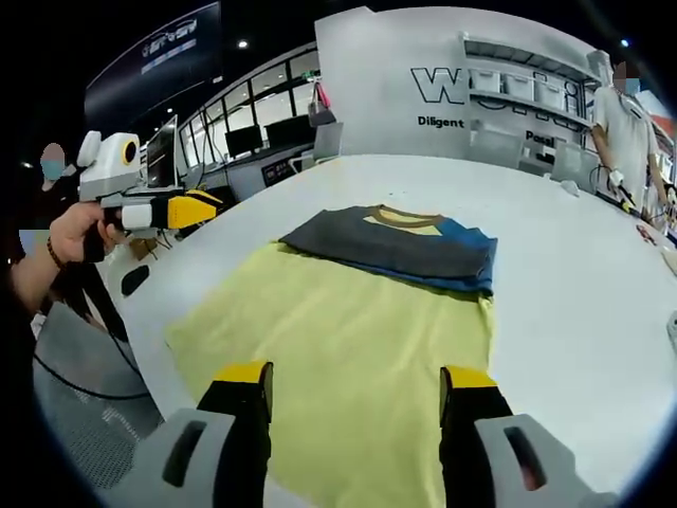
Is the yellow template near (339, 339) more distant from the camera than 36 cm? no
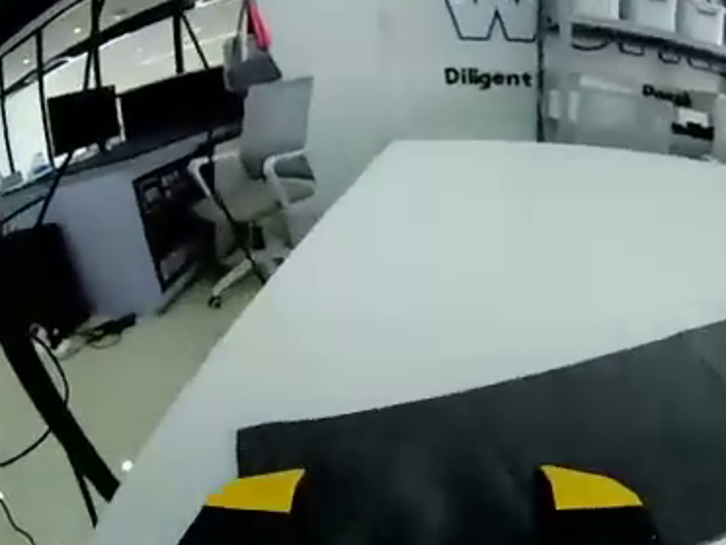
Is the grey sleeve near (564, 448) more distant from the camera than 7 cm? yes
